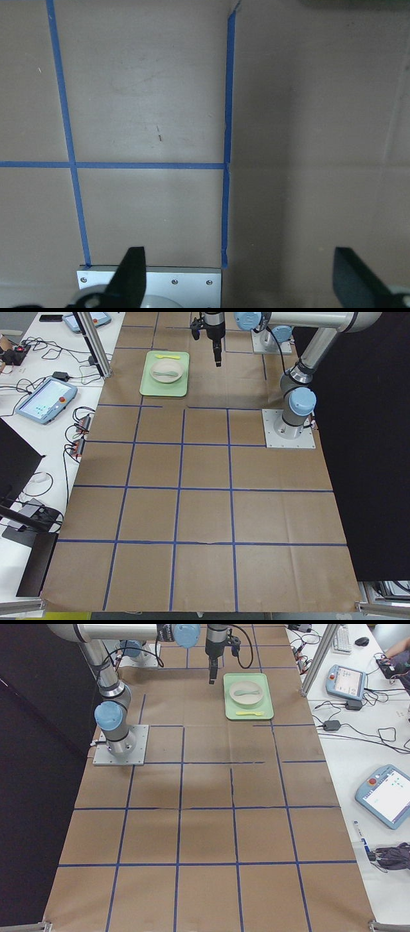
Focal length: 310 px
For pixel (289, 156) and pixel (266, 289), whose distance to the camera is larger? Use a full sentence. Of pixel (289, 156) and pixel (266, 289), the camera is farther from pixel (266, 289).
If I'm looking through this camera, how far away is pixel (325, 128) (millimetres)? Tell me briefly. The distance from the camera to pixel (325, 128) is 462 mm.
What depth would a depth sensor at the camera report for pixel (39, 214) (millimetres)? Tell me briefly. The image puts pixel (39, 214) at a depth of 532 mm.
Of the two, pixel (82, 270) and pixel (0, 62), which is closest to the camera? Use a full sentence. Pixel (82, 270) and pixel (0, 62) differ in depth, and the closer of them is pixel (0, 62).
